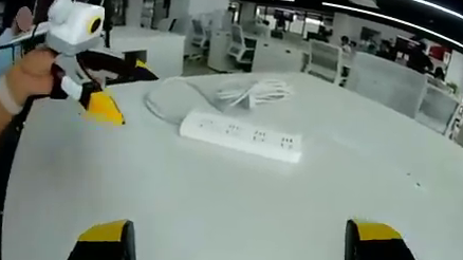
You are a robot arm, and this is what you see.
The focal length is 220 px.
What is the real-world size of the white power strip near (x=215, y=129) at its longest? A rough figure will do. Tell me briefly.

I'd guess 201 mm.

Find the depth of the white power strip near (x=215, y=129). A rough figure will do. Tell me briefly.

366 mm from the camera.

